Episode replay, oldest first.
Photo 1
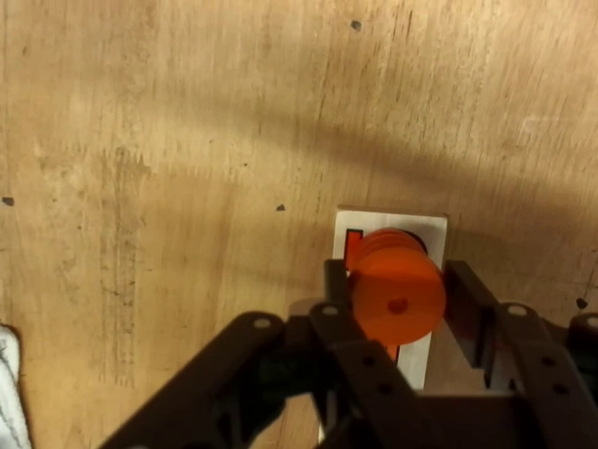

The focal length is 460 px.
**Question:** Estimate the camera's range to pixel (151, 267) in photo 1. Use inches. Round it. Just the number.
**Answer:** 10

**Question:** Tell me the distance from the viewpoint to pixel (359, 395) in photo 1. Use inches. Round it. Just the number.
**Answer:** 3

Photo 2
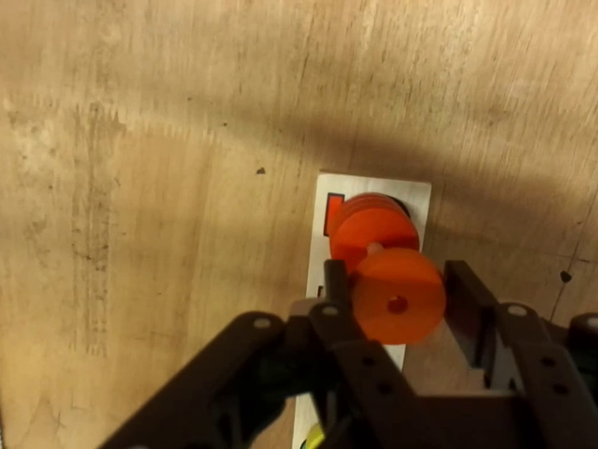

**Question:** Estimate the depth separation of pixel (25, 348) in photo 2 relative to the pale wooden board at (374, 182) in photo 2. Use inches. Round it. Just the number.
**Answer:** 2

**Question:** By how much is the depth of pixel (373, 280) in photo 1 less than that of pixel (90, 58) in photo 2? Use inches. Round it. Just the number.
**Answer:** 2

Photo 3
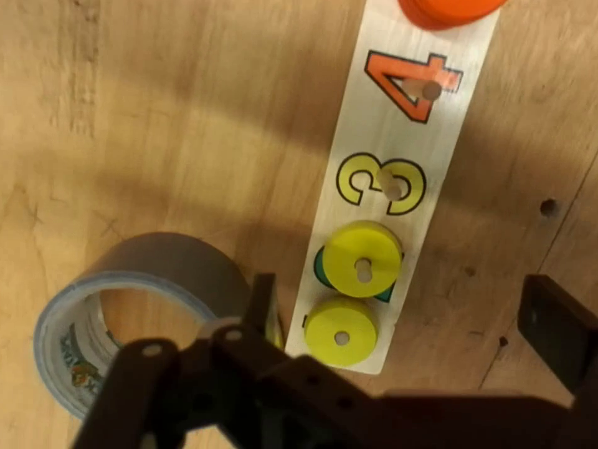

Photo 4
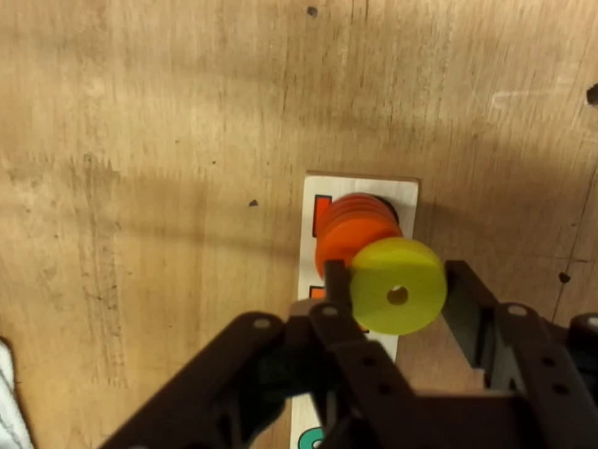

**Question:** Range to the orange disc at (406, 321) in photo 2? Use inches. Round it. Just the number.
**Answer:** 6

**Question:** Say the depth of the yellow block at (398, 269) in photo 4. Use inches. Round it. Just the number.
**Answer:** 6

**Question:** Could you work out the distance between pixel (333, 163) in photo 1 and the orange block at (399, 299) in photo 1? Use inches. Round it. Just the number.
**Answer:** 3

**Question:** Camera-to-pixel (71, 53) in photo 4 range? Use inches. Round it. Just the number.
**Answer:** 8

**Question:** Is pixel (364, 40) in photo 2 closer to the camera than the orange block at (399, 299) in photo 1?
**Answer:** no

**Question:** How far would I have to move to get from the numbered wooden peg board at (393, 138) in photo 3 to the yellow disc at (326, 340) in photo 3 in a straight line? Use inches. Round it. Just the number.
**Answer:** 4

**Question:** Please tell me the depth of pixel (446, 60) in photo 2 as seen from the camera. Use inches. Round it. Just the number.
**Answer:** 8

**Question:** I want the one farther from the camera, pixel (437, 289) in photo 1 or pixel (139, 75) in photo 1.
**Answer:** pixel (139, 75) in photo 1

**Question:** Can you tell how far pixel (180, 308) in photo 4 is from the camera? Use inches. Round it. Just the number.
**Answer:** 10

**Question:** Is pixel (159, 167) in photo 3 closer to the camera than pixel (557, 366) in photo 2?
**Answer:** no

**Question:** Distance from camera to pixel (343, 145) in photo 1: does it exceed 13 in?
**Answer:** no

